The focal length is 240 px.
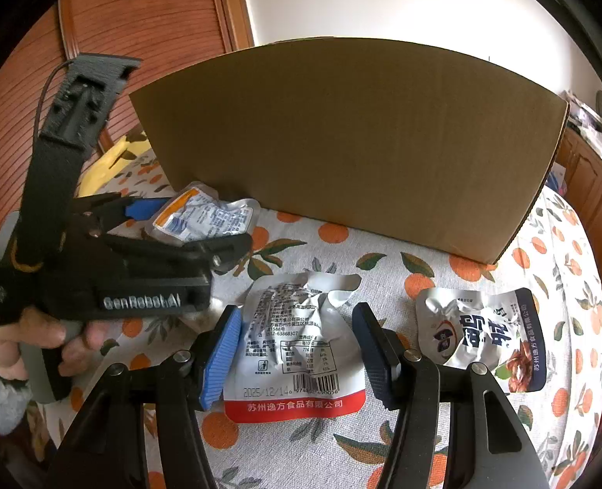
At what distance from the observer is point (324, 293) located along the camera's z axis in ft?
0.379

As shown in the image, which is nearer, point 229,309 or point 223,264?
point 229,309

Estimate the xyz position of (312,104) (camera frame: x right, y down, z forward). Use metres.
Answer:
(0.006, -0.070, 0.105)

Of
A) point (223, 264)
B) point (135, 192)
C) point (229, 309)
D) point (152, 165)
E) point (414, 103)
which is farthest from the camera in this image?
point (152, 165)

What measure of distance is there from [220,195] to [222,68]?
11.7 cm

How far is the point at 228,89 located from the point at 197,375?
0.141 m

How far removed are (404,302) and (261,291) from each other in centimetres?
8.1

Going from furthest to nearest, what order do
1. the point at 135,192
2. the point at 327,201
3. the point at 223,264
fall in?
the point at 135,192, the point at 327,201, the point at 223,264

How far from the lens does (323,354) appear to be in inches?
3.75

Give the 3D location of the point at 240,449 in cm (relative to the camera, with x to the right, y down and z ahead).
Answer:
(-2.9, 9.9, 8.1)

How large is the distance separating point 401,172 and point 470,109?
0.169 ft

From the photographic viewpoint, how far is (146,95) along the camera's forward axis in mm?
133

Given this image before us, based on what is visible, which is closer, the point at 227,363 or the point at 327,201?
the point at 227,363

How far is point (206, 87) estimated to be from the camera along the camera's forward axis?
0.115 metres

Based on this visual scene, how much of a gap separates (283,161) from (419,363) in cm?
13.0

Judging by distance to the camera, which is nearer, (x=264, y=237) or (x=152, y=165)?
(x=264, y=237)

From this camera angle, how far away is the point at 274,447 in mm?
82

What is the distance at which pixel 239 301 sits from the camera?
0.138 meters

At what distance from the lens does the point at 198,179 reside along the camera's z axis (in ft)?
0.641

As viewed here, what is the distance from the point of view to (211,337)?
86 millimetres

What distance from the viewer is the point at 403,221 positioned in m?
0.139

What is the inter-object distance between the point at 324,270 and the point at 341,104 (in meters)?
0.096

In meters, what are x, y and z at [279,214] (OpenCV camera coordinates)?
(-0.017, -0.023, 0.184)
